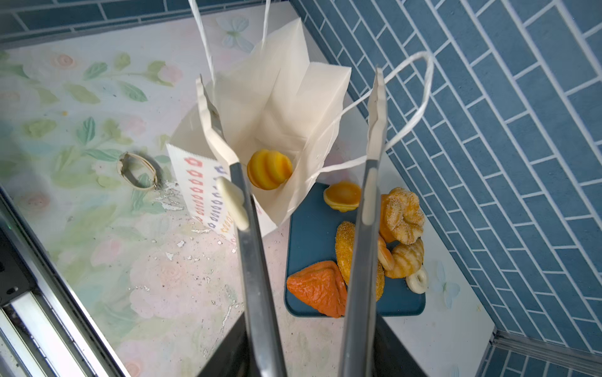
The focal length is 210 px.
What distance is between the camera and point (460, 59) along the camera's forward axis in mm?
435

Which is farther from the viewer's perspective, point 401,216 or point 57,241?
point 401,216

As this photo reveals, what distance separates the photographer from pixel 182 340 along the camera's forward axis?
0.350 metres

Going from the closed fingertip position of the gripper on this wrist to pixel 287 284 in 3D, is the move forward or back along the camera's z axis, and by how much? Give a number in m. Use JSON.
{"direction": "forward", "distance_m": 0.325}

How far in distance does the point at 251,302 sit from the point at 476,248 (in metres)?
0.732

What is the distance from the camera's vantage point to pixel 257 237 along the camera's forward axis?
82 mm

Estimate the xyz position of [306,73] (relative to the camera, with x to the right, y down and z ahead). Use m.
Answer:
(0.001, -0.147, 0.268)

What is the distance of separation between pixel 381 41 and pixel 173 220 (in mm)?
609

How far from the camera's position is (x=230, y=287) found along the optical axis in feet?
1.299

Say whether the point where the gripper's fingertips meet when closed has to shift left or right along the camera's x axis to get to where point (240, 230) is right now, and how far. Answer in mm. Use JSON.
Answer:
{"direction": "left", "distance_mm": 25}

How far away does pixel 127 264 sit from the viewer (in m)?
0.346

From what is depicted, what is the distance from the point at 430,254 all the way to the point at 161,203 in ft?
2.245

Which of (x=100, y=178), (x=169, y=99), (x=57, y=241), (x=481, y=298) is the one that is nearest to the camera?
(x=57, y=241)

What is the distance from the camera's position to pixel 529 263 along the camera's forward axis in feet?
1.695

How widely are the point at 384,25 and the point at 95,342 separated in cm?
80.0

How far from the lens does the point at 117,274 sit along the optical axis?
338 mm

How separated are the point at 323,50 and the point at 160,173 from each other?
0.580 meters

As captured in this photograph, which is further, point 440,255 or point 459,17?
point 440,255

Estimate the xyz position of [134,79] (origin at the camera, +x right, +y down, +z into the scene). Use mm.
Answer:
(-339, -217, 417)

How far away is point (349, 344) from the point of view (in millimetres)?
68

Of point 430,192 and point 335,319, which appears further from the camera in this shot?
point 430,192

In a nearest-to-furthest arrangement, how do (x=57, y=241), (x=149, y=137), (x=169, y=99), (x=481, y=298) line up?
(x=57, y=241) → (x=149, y=137) → (x=169, y=99) → (x=481, y=298)

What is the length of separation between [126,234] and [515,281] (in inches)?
35.13

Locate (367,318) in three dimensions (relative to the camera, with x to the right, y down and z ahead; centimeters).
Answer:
(2.0, 3.8, 7.1)

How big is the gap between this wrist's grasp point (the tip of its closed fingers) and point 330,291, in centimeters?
34.8

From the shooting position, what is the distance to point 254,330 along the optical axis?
6.6cm

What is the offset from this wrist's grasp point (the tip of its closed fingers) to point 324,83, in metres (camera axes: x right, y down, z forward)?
(0.024, -0.185, 0.173)
